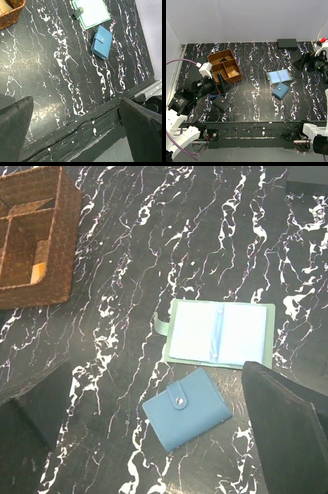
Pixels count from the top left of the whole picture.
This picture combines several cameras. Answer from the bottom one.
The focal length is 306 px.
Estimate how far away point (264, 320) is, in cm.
45.1
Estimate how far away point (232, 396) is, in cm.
43.6
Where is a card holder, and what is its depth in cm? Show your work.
Pixel: (187, 407)
Opposite edges: (152, 427), (218, 390)
Apparent size = √((218 − 152)² + (427 − 390)²) = 76 px
True size ≈ 10.5 cm
Depth = focal length × true size / apparent size = 306 × 10.5 / 76 = 42.3 cm
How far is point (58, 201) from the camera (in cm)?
54.6
